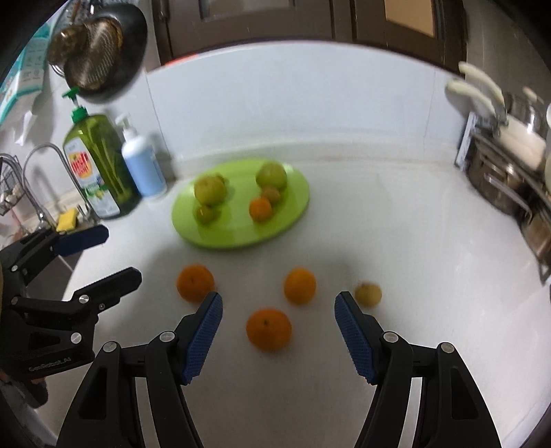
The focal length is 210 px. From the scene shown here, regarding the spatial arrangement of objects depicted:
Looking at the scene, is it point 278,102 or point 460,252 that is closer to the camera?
point 460,252

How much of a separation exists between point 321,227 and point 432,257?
6.55 inches

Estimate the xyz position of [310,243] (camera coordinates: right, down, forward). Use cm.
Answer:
(4.1, 0.8, 27.0)

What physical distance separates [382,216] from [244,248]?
0.208 meters

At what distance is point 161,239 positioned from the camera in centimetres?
29.8

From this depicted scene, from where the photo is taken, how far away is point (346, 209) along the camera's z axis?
31.1 cm

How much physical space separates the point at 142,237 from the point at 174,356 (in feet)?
1.004

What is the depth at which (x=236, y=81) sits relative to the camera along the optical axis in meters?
0.301

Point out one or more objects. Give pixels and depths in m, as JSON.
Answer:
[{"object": "green plate", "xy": [220, 238], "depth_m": 0.269}]

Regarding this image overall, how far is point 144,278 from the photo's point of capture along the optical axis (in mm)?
248

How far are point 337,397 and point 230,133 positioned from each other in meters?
0.445

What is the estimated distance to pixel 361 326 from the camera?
8.4 cm

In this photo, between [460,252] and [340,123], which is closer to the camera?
[460,252]

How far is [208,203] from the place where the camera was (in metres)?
0.304

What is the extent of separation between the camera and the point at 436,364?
0.178 feet

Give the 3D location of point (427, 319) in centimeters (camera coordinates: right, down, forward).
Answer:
(16.6, 9.2, 18.0)

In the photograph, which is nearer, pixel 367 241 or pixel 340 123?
pixel 367 241

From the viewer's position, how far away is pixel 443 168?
398 mm
